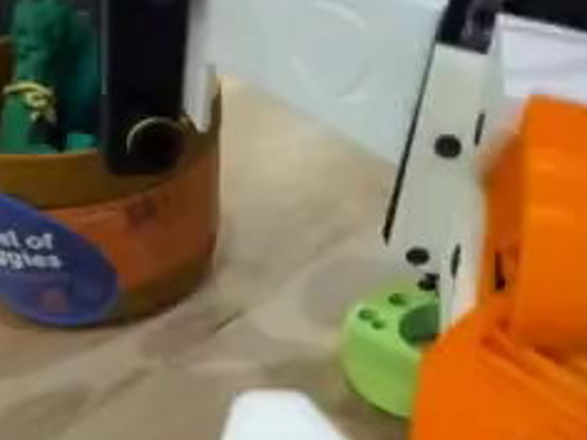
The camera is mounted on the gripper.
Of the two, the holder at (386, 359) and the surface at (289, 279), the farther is the surface at (289, 279).
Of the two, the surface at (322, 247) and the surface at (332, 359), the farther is the surface at (322, 247).
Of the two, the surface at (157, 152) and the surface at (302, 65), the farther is the surface at (157, 152).
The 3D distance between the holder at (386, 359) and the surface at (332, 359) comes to 40 millimeters.
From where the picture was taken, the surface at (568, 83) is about 198 millimeters away.
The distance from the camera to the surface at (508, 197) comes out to 194 millimeters.
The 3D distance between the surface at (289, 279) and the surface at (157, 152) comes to 139 millimeters.
